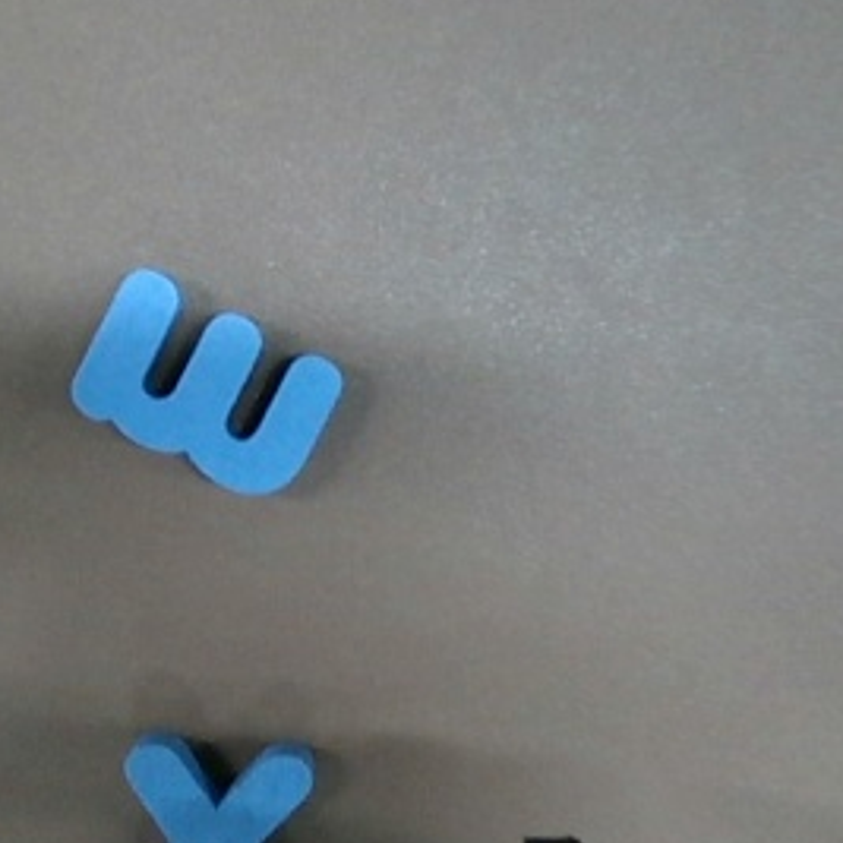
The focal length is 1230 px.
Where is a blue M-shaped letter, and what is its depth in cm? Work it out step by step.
Location: (184, 418)
Opposite edges: (171, 454), (242, 316)
Size in pixels = sqrt((242 - 171)^2 + (454 - 316)^2) = 155 px
Physical size ≈ 2.3 cm
Depth = focal length * physical size / size in pixels = 1230 * 2.3 / 155 = 18.3 cm
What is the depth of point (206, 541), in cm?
19.3
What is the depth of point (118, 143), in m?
0.187
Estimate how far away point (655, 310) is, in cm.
19.0
